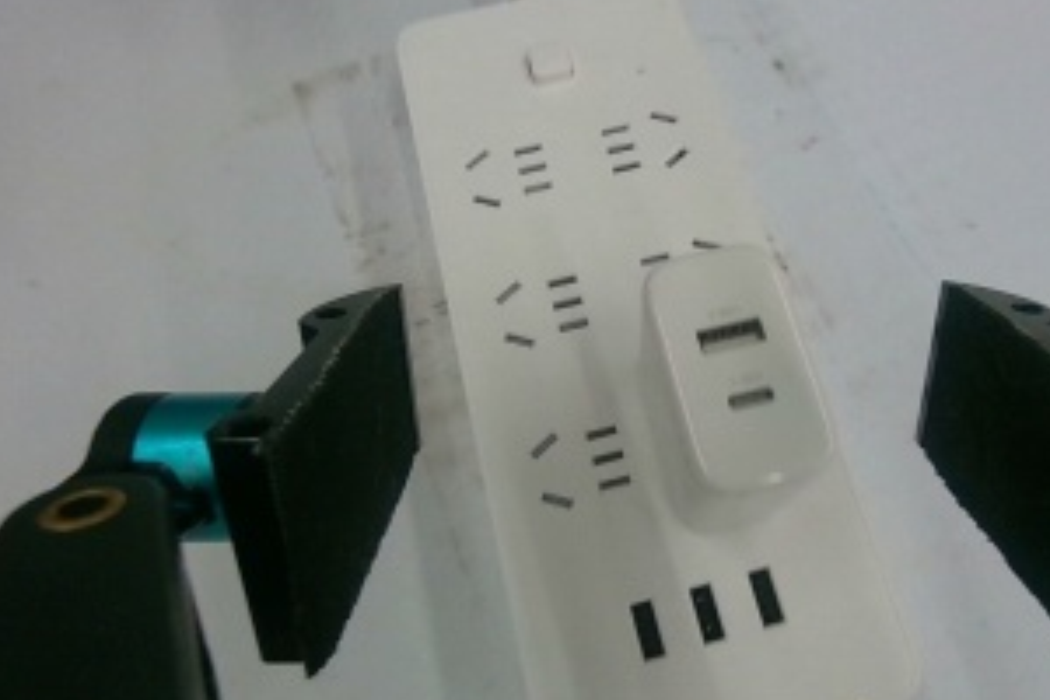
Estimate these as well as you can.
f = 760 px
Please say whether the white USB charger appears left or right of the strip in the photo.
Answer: right
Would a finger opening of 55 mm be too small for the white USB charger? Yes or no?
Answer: no
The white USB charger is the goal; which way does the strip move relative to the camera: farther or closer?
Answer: closer
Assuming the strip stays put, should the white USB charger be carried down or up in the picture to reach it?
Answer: up
